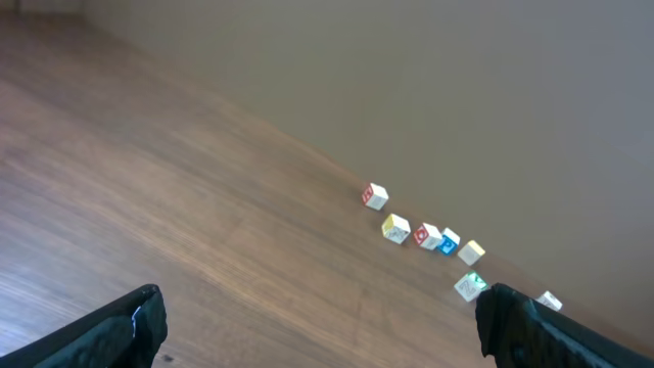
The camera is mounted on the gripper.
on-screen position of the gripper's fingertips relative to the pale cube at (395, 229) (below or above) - Below
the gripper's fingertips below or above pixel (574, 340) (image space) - Above
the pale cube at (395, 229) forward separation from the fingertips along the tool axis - 35.1 centimetres
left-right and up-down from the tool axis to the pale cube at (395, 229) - Right by 10.2 centimetres / down by 20.9 centimetres
